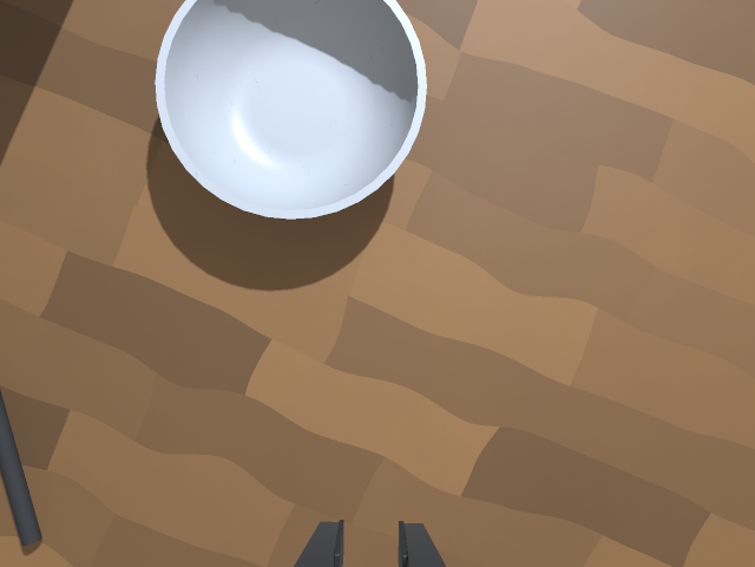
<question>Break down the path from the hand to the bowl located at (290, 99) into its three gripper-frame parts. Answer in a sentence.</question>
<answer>The three-part move needed to put the fingertips on the bowl is 31 millimetres to the left, 133 millimetres up and 83 millimetres forward.</answer>
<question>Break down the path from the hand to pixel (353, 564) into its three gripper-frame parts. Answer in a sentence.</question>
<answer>The three-part move needed to put the fingertips on pixel (353, 564) is 7 millimetres to the left, 44 millimetres down and 83 millimetres forward.</answer>
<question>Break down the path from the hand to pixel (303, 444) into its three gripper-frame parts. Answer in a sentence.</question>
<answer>The three-part move needed to put the fingertips on pixel (303, 444) is 26 millimetres to the left, 2 millimetres up and 84 millimetres forward.</answer>
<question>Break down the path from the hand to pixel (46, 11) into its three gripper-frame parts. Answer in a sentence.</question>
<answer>The three-part move needed to put the fingertips on pixel (46, 11) is 125 millimetres to the left, 168 millimetres up and 85 millimetres forward.</answer>
